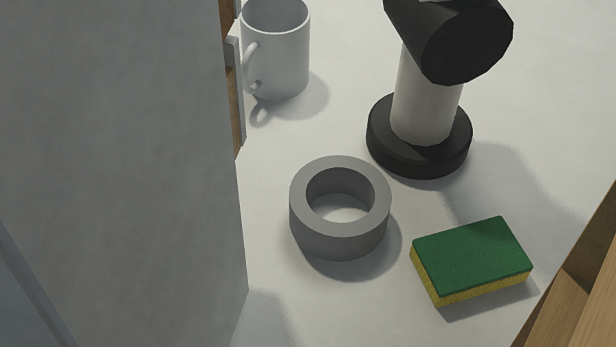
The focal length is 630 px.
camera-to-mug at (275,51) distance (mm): 782
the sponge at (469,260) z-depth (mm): 661
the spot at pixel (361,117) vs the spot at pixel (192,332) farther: spot at pixel (361,117)
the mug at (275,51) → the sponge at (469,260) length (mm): 341
